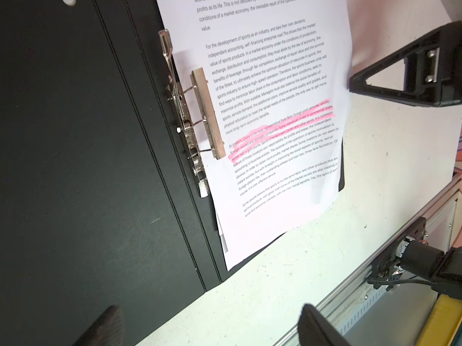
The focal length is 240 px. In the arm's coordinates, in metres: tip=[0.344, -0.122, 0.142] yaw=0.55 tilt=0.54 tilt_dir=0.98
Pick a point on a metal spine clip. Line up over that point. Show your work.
Metal spine clip: pixel (175, 92)
Going straight down, the gripper lands at: (132, 217)
Gap right in the picture ≈ 0.038 m
Gap up in the picture ≈ 0.095 m
Picture right, in the arm's axes = (cos(yaw), sin(yaw)) = (cos(0.55), sin(0.55)) = (0.853, 0.523)
Picture up, in the arm's axes = (-sin(yaw), cos(yaw)) = (-0.523, 0.853)
Move = gap right × picture right + gap up × picture up = 0.038 × (0.853, 0.523) + 0.095 × (-0.523, 0.853) = (-0.017, 0.101) m
New position = tip + move = (0.344, -0.122) + (-0.017, 0.101) = (0.327, -0.021) m
Length of the move = √((-0.017)² + 0.101²) = 0.102 m
Already lined up (within 0.02 m)? 0.102 ≥ 0.02, so no
